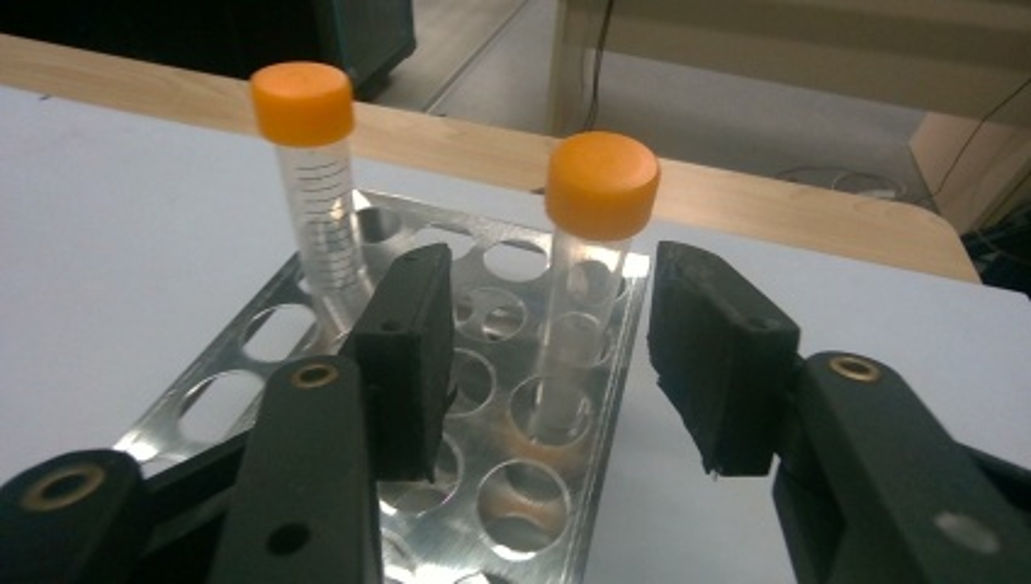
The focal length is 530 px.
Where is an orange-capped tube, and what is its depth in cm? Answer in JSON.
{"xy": [604, 169], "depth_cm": 9.7}
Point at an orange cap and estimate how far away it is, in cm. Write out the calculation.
Pixel: (297, 91)
Edges: (254, 104), (351, 104)
Size in pixels = 351 - 254 = 97 px
Physical size: about 2.0 cm
Distance from the camera = focal length * physical size / size in pixels = 530 * 2.0 / 97 = 10.9 cm
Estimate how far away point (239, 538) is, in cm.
4.9
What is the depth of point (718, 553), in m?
0.17
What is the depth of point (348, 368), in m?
0.07
